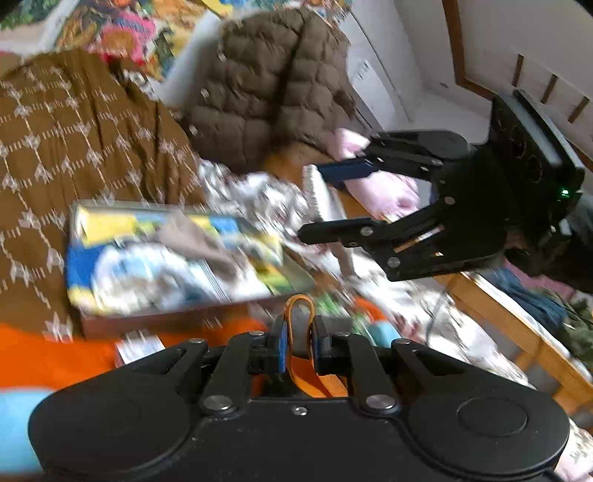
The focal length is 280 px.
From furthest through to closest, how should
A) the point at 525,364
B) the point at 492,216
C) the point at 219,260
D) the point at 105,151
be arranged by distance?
the point at 525,364, the point at 105,151, the point at 219,260, the point at 492,216

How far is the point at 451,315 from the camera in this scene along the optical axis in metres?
0.49

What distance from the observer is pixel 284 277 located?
0.45 m

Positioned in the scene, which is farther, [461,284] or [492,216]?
[461,284]

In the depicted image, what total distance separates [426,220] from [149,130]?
0.58 meters

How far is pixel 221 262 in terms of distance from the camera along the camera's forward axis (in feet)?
1.18

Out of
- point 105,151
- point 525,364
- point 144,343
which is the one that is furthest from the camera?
point 525,364

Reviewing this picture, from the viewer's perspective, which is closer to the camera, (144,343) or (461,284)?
(144,343)

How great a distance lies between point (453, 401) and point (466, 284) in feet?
2.00

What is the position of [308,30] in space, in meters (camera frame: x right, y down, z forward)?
(0.026, -0.727, 0.674)

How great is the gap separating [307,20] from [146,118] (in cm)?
62.4

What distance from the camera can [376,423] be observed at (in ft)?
0.17

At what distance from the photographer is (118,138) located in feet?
1.40

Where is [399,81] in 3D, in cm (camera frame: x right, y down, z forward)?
(92.3, -164.3, 210.2)

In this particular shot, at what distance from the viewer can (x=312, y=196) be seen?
189 millimetres

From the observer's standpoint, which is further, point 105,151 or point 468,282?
point 468,282

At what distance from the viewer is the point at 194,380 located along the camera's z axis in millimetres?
75

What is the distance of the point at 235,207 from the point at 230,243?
0.901 ft

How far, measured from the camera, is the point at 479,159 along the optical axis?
0.14m

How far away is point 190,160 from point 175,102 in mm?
619

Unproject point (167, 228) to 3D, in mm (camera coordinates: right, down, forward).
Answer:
(-182, -38, 348)

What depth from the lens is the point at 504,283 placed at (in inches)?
24.85
